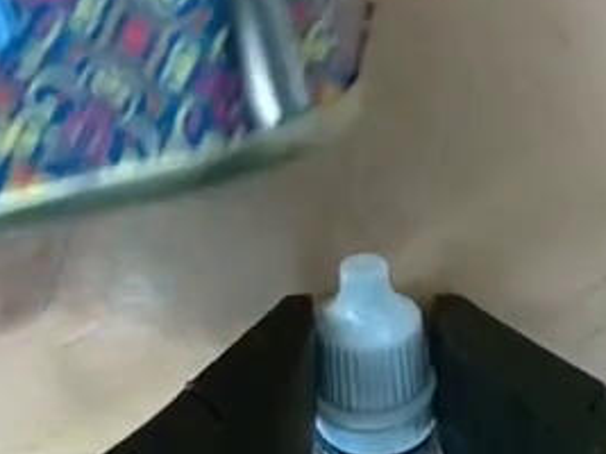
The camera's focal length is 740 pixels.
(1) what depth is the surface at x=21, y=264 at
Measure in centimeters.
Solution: 11.4
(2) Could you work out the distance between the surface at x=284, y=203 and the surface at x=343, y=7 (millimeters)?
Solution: 49
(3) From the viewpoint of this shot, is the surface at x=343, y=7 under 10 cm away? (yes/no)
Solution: Yes
